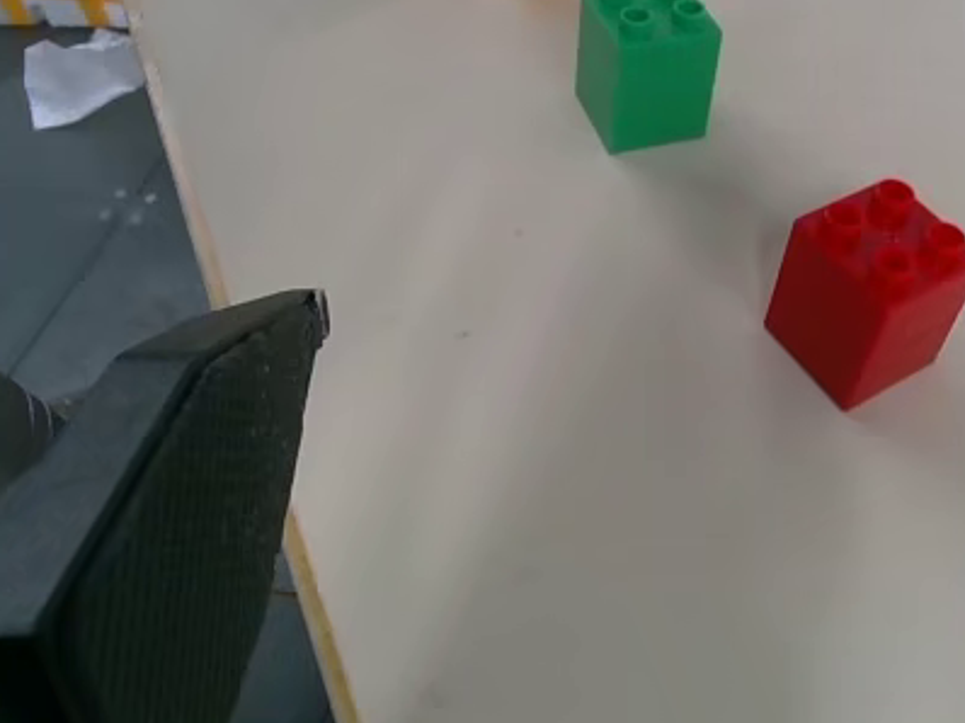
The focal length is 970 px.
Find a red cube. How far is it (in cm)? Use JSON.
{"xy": [878, 277], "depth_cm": 19.9}
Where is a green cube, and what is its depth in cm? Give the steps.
Pixel: (646, 61)
Edge pixels: (577, 58), (715, 65)
Span in the image = sqrt((715 - 577)**2 + (65 - 58)**2) = 138 px
Physical span ~ 4.1 cm
Depth = focal length * physical span / span in the image = 970 * 4.1 / 138 = 28.8 cm
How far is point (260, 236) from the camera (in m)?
0.247
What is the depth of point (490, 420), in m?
0.212
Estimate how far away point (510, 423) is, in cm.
21.1
